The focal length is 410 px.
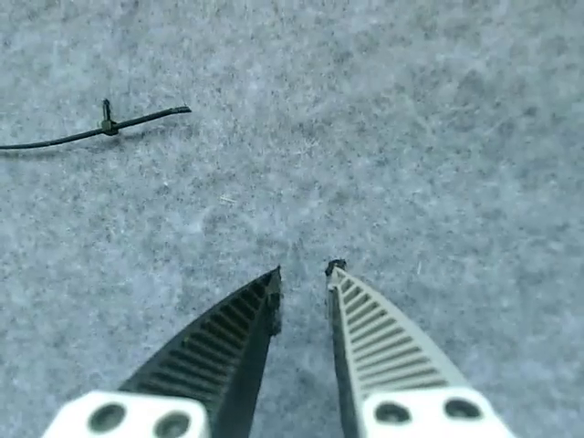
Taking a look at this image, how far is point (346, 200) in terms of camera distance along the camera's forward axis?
0.436 ft

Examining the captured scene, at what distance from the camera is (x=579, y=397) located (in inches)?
4.48

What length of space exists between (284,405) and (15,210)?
135 mm

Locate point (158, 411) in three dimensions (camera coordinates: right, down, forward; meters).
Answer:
(-0.024, 0.035, 0.074)

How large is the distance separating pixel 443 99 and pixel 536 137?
2.8cm

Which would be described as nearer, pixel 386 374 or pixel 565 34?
pixel 386 374

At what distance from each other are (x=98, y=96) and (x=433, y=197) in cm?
13.1

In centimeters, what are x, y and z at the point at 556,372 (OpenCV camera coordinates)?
(7.4, 4.3, 11.5)

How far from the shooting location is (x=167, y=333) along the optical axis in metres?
0.151

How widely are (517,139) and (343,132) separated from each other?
1.99 inches

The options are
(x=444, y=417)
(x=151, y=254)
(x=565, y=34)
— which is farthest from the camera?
(x=151, y=254)

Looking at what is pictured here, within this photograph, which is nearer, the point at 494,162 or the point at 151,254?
the point at 494,162

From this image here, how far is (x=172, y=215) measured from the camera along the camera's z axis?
0.151m

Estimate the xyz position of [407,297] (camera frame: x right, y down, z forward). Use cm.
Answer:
(3.6, 2.4, 12.7)

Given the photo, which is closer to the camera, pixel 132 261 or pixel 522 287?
pixel 522 287

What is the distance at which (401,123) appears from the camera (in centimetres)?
12.8

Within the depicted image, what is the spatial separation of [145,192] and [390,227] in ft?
0.296

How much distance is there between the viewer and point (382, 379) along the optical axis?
0.085 m

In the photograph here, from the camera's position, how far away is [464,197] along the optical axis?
0.123 m

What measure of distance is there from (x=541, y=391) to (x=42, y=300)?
0.180 meters

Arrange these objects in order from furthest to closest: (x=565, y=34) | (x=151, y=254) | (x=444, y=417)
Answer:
(x=151, y=254), (x=565, y=34), (x=444, y=417)

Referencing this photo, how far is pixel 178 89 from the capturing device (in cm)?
15.1

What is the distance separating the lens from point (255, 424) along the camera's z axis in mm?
141
